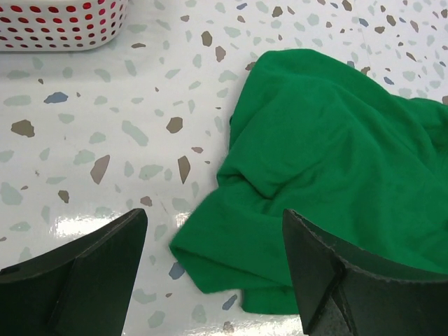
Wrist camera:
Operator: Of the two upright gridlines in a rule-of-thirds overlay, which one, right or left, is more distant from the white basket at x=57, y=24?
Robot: right
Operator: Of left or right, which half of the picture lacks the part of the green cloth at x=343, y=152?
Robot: left
